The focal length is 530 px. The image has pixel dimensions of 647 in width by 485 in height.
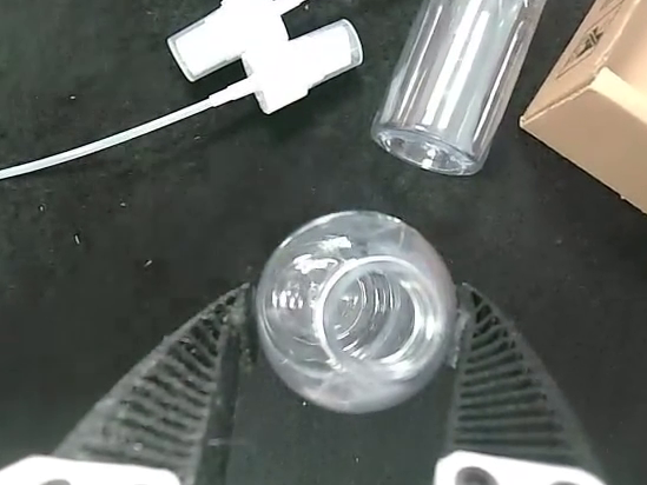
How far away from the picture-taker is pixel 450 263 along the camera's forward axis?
212 millimetres

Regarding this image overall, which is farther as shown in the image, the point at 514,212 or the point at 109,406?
the point at 514,212

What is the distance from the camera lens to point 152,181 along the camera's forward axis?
20.6 centimetres

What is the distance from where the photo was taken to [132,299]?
0.672 ft

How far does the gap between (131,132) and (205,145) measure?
0.03 m

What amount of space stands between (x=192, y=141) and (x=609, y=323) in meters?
0.18

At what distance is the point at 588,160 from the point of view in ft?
0.66

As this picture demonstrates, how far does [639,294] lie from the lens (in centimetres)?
21.6

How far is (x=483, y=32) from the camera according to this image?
19.7 cm

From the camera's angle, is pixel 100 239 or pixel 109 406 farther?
pixel 100 239

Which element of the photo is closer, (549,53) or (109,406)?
(109,406)

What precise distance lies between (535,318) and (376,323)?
0.393ft

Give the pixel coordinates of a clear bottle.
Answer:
[355,313]

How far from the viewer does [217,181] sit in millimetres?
207

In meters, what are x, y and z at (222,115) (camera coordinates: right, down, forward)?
(-0.040, -0.050, 0.208)

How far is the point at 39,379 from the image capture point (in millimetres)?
202

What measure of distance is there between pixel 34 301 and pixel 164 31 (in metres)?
0.12

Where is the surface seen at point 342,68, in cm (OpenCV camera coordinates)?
(0.7, -6.8, 20.9)
